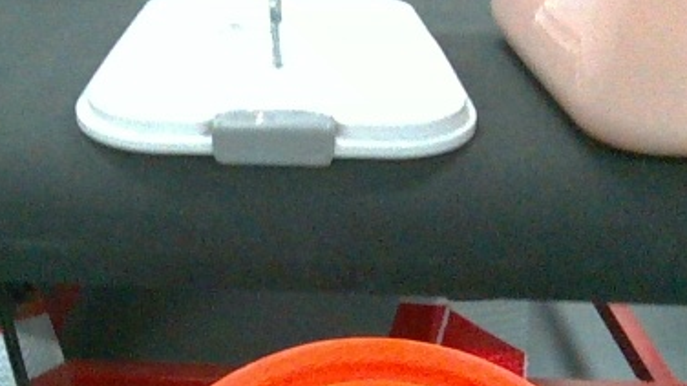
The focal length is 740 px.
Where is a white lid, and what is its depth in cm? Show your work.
Position in the image: (366, 68)
Opposite edges: (103, 65), (463, 87)
Apparent span = √((463 - 103)² + (87 - 65)²) = 361 px
True span ≈ 23.1 cm
Distance from the camera = focal length · true span / apparent span = 740 · 23.1 / 361 = 47.4 cm
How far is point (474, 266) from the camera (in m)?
0.40
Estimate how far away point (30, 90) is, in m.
0.49
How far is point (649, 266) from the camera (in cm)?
39.2
